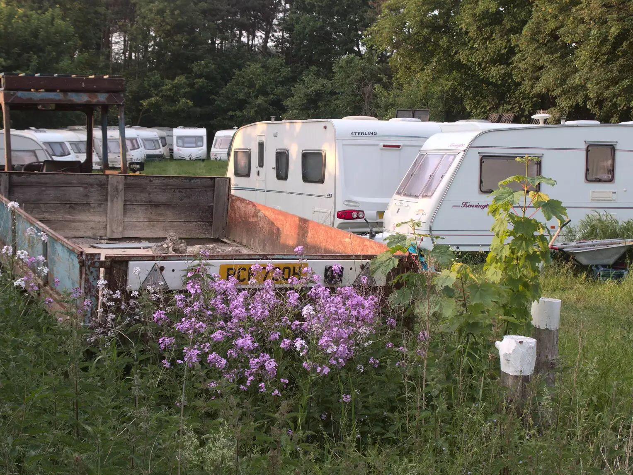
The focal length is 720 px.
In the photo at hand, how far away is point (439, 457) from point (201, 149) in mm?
38854

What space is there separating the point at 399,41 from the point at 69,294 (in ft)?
78.0

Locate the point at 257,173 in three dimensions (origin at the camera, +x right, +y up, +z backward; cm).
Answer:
(-122, 131, -1477)

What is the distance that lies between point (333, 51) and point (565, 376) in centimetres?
4854

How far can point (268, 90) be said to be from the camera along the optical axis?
46.7 metres

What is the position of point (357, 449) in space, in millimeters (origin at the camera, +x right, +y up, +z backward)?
(230, -1186, -4037)

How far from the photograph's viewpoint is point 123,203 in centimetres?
915

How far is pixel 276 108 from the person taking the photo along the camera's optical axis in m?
47.5

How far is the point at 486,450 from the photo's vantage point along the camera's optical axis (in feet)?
11.8

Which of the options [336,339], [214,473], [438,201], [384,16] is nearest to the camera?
[214,473]

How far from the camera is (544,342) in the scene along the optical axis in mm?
4271

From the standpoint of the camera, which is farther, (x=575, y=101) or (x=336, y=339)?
(x=575, y=101)

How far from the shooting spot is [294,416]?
3.97 m

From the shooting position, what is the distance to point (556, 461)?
126 inches

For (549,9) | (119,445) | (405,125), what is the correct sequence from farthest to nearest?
1. (549,9)
2. (405,125)
3. (119,445)

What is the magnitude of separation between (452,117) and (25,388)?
2746 cm

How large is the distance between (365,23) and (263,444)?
4881 centimetres

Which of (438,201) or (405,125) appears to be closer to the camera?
(438,201)

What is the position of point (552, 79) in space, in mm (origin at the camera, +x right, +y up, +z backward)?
(6436, 4321, -19600)

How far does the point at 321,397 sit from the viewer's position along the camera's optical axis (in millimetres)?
4029

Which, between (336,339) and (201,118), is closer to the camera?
(336,339)

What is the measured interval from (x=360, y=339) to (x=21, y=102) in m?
6.81

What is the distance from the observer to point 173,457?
2.92 meters
